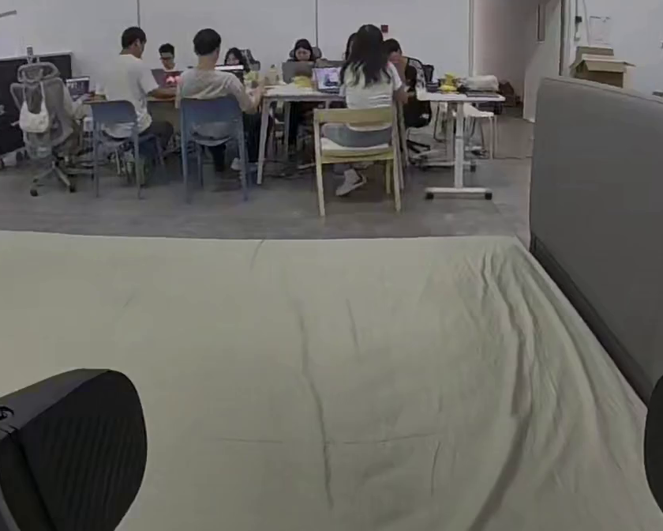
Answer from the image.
- What distance is point x=204, y=207 from the camera at in metres? Answer in a sentence.
- The depth is 3.26 m.
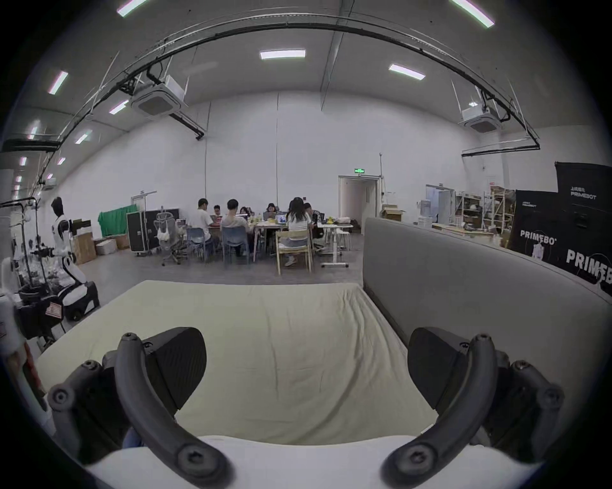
- What distance is point x=435, y=143 from the camera at in metres? Answer in a sentence.
- The depth is 5.58 m.
